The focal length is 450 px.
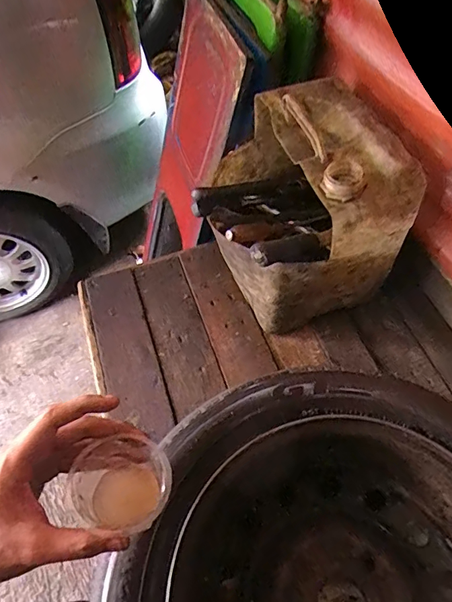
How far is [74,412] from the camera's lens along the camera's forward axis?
317 mm

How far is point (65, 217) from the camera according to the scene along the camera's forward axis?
1.497 m

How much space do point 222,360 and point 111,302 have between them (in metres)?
0.250

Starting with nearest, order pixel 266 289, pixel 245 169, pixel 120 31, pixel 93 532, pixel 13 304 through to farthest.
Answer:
pixel 93 532
pixel 266 289
pixel 245 169
pixel 120 31
pixel 13 304

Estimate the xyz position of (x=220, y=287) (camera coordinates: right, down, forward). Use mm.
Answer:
(-11, -27, 890)

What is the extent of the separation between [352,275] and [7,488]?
571mm

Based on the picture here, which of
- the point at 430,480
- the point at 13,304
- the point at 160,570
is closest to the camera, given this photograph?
the point at 160,570

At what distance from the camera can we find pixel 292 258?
0.652m

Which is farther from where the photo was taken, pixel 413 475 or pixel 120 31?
pixel 120 31

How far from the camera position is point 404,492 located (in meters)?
0.581

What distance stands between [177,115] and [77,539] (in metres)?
0.999

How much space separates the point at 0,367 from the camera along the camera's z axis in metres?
1.618

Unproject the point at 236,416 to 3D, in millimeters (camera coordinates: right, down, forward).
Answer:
(13, 144, 562)

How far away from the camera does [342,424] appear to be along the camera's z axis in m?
0.556

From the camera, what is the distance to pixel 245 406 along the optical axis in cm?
56.8

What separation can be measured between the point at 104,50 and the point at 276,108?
84.2cm

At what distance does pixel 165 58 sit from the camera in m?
2.187

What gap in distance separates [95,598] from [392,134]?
69.2 centimetres

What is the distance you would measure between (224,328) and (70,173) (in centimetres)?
86.7

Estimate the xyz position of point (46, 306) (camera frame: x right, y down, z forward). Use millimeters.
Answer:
(-684, 22, 1725)

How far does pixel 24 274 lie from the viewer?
1.588 m

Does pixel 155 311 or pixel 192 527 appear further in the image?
pixel 155 311

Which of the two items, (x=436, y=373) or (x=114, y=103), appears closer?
(x=436, y=373)
